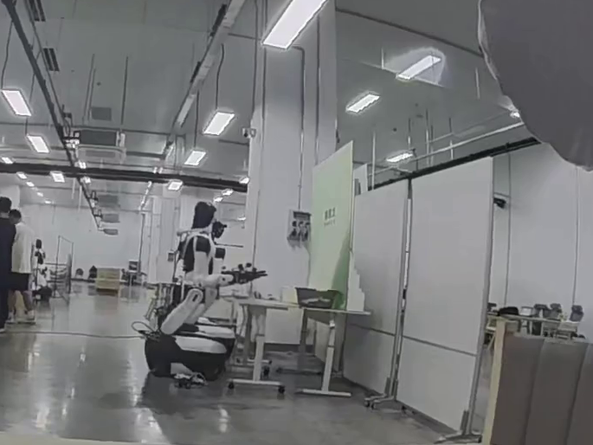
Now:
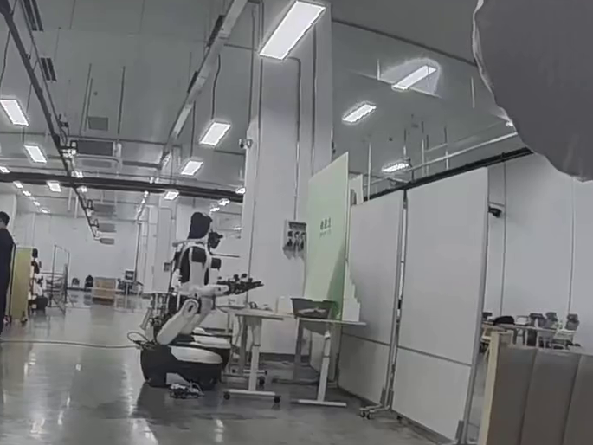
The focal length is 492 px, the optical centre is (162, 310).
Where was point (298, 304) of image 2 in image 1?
[302, 293]
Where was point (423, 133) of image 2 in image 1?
[428, 123]
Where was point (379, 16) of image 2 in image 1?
[383, 5]
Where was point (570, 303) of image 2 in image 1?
[575, 294]
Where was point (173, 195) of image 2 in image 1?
[177, 185]
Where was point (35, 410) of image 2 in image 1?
[39, 400]
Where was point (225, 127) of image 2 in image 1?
[229, 117]
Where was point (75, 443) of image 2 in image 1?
[80, 433]
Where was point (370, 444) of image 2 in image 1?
[374, 434]
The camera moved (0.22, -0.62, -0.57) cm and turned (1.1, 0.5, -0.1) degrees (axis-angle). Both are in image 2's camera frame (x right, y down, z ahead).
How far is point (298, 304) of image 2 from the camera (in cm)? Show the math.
Match in image 1: (302, 293)
Lens distortion: small
Without the rotation = (302, 293) rotated by (-1.1, -0.5, 0.1) degrees = (297, 303)
Disparity in x = 297 - 298 = -1 px, too small to triangulate
Depth ≈ 407.3 cm
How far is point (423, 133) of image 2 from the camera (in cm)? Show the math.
Match in image 1: (428, 123)
Lens distortion: too large to triangulate
Depth ≈ 934.5 cm
